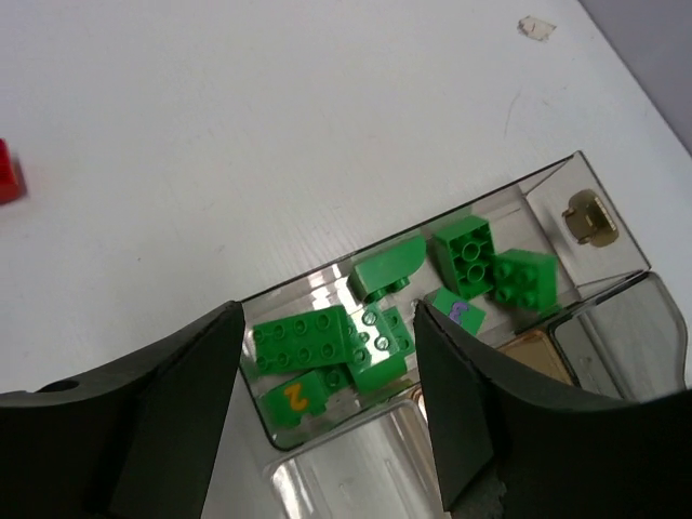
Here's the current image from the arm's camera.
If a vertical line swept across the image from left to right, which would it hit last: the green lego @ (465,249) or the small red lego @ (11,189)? The green lego
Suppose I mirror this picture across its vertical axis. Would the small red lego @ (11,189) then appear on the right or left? Right
